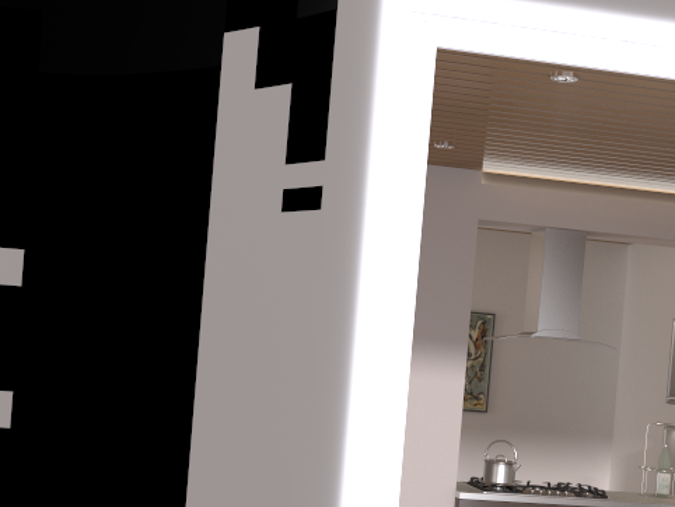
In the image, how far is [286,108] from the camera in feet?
10.9

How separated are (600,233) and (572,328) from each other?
57cm

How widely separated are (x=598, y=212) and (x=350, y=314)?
4.08 metres

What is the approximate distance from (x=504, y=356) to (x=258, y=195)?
6969 mm

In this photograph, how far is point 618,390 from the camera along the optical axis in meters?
10.1

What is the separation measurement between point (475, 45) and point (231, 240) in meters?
0.86

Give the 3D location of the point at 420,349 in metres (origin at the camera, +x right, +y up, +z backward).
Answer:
(0.46, -0.53, -6.87)

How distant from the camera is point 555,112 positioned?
206 inches

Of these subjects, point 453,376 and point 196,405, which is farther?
point 453,376

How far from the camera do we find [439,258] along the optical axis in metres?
6.91

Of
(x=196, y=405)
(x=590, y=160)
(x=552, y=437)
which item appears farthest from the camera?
(x=552, y=437)

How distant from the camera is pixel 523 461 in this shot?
9.97m

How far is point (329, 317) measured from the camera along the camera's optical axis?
3.29 meters

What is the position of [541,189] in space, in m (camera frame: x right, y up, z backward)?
(1.16, 0.36, -7.08)

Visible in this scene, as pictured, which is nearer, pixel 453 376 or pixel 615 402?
pixel 453 376

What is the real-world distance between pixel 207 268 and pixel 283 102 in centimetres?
48

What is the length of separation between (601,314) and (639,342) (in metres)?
0.47

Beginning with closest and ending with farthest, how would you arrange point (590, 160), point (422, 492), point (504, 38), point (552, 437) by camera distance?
1. point (504, 38)
2. point (590, 160)
3. point (422, 492)
4. point (552, 437)

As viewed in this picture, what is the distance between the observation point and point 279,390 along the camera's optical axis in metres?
3.26

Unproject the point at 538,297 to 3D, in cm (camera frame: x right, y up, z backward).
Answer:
(116, -25, -711)

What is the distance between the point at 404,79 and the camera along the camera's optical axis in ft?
11.1

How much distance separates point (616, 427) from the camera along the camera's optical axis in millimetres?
10057

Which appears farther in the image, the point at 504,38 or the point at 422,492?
the point at 422,492
